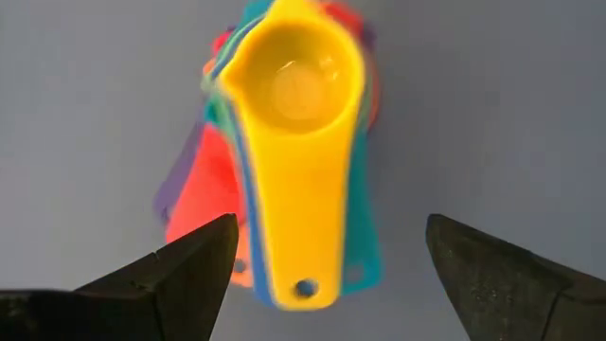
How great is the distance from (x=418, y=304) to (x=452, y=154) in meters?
0.089

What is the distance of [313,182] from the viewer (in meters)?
0.110

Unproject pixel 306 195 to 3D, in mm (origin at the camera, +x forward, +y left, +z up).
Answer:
(111, 0, -8)

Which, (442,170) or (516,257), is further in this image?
(442,170)

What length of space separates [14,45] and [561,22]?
0.367m

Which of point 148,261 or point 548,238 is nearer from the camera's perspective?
point 148,261

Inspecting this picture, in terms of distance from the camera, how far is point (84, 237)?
0.209 m

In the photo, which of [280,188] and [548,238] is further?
[548,238]

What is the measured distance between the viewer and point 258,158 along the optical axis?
109mm

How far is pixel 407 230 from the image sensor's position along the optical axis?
0.180 meters

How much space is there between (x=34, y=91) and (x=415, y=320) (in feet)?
0.994

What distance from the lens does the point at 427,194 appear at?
0.587 ft

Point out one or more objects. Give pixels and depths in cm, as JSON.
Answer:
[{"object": "measuring cups", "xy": [295, 142], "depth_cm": 10.9}]

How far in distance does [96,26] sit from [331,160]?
218 mm

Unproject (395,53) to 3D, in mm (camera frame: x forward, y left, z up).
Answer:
(184, -54, 72)

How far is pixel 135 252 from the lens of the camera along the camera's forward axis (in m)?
0.203

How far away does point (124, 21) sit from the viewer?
8.46 inches

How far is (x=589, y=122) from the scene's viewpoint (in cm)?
17.0
